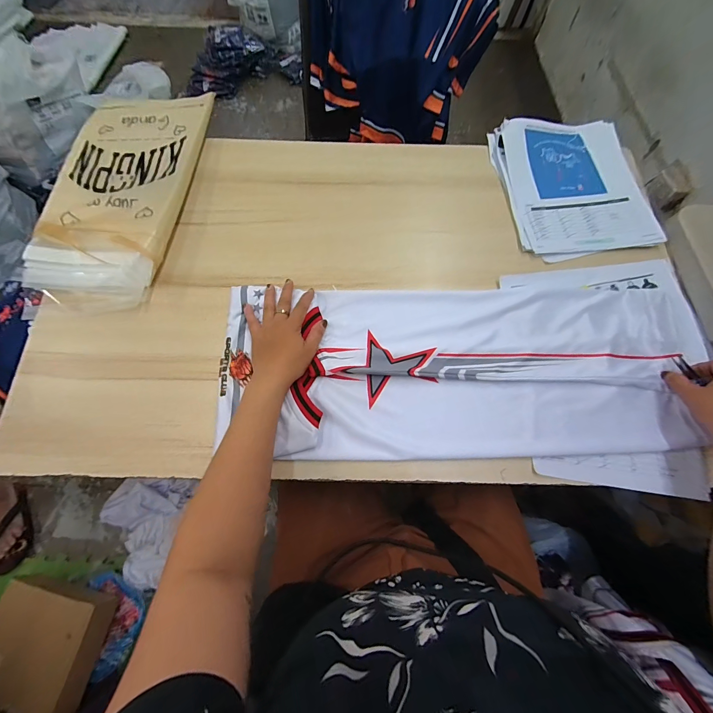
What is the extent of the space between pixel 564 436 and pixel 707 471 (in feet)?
0.584

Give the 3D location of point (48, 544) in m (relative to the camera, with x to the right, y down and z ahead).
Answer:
(-0.907, 0.554, 0.934)

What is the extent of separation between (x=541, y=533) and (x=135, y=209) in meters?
1.040

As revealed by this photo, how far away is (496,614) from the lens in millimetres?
238

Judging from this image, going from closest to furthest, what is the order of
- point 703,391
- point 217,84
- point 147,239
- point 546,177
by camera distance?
point 703,391, point 147,239, point 546,177, point 217,84

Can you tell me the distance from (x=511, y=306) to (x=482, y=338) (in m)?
0.075

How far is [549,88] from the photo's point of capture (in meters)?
1.987

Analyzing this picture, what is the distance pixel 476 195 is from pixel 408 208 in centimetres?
12.4

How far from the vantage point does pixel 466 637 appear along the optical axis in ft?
0.724

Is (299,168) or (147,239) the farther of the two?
(299,168)

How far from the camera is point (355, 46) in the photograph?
80.9 centimetres

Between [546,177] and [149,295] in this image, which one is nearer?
[149,295]

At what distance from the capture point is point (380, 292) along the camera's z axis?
19.86 inches

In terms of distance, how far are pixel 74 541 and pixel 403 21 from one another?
1666 millimetres

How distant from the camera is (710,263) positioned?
0.476 m

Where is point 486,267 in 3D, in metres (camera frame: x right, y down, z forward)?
(0.212, -0.145, 0.517)

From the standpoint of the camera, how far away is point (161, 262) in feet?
1.594

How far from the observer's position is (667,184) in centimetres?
119.3

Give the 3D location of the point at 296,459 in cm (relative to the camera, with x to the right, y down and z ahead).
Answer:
(-7.9, 13.6, 41.7)

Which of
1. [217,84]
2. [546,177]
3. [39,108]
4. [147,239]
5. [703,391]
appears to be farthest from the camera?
[217,84]

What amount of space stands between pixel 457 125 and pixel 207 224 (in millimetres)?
1780

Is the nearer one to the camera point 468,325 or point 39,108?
point 468,325

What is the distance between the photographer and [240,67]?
5.969 feet
